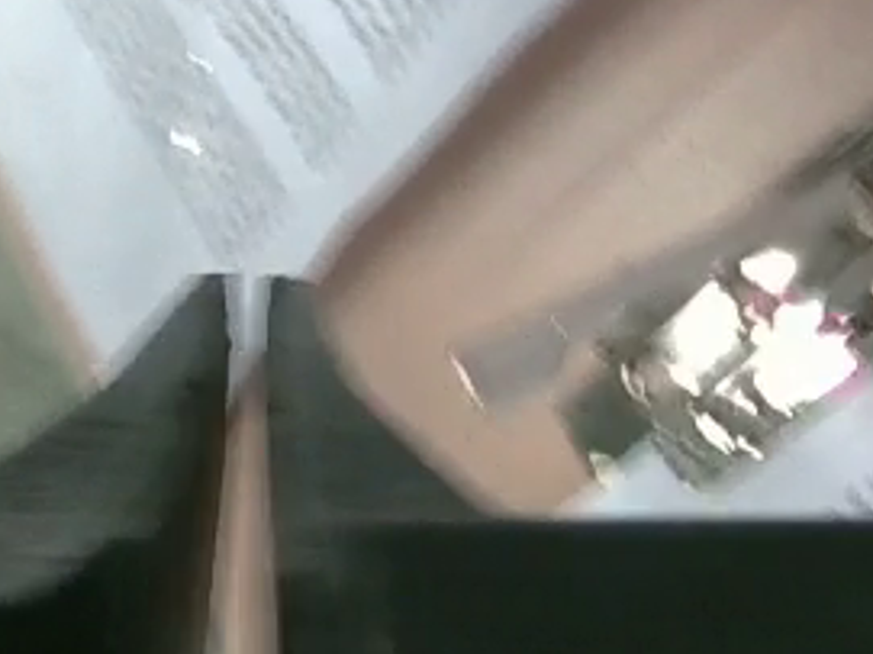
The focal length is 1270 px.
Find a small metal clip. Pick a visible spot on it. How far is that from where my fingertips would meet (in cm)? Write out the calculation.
Where the fingertips would meet: at (244, 309), depth ≈ 14.9 cm
Small metal clip: at (726, 343), depth ≈ 20.9 cm
Forward = object depth - fingertip depth = 20.9 - 14.9 = 6.0 cm
Right of the fingertips ≈ 7.8 cm
Down from the fingertips ≈ 1.3 cm
Total distance = √(forward² + right² + down²) = √(6.0² + 7.8² + 1.3²) = 9.9 cm
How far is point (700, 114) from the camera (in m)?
0.21
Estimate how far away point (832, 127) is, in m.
0.20
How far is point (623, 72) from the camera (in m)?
0.22
